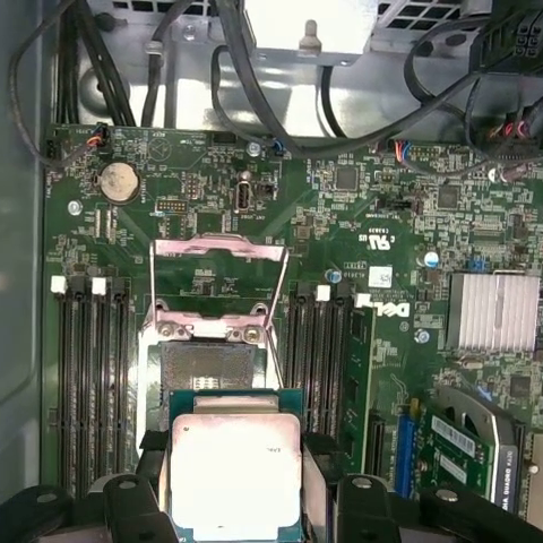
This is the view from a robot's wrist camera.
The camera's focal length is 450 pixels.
- width across the finned silver heatsink @ [494, 308] (inches): 1.8
- sensor-to-finned silver heatsink @ [494, 308] distance (inches): 9.5
- estimated depth of the green motherboard @ [353, 242] (inches): 9.8
